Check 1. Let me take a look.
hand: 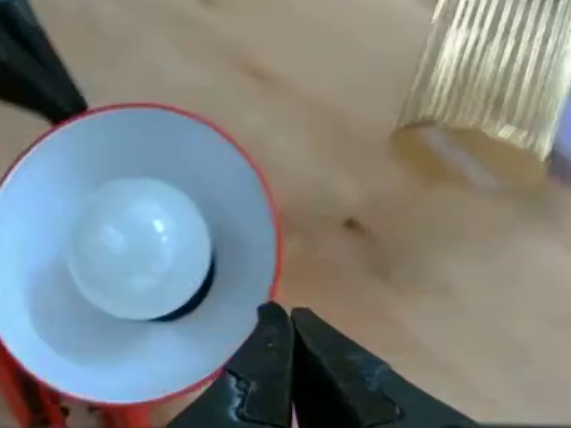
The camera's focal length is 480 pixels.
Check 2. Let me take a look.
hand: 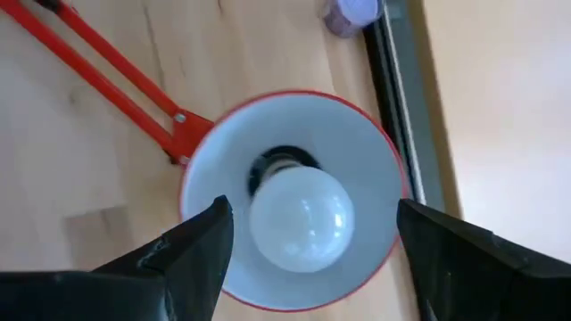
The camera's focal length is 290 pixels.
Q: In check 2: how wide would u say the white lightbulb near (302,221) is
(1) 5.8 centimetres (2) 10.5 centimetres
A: 1
